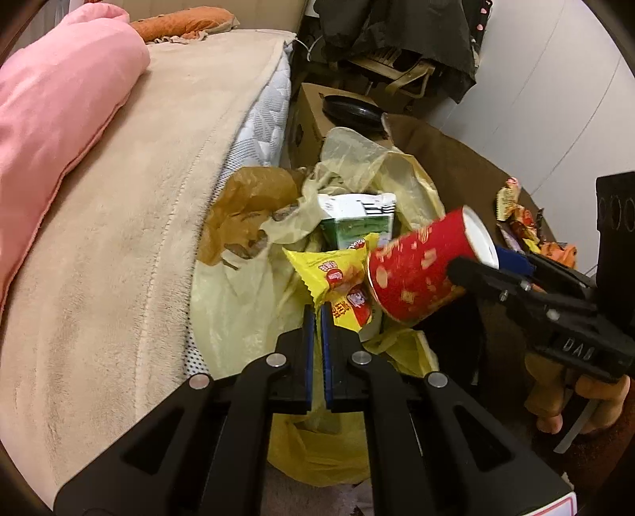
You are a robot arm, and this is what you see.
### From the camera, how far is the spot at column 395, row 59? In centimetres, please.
72.0 cm.

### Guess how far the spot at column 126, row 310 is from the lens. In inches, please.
3.9 in.

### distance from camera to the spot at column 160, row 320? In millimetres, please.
104 mm.

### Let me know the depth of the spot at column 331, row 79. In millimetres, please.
1147 mm.

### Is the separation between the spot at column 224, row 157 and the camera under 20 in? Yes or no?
Yes.

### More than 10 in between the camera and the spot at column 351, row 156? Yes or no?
No.

